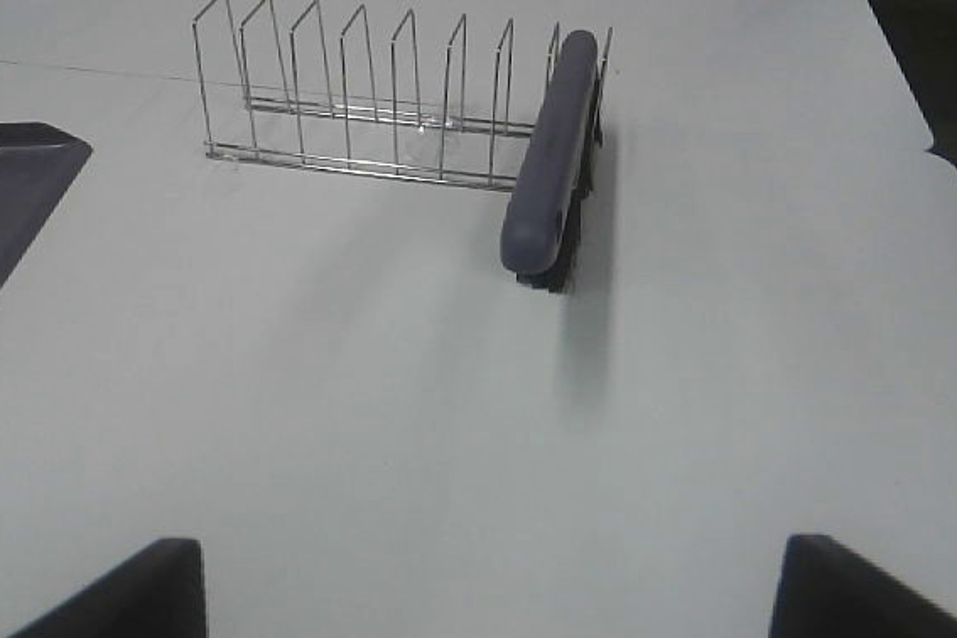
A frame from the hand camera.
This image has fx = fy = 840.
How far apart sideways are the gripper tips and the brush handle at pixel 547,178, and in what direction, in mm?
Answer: right by 36 millimeters
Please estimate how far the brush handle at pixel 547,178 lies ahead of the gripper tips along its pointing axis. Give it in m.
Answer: ~0.332 meters
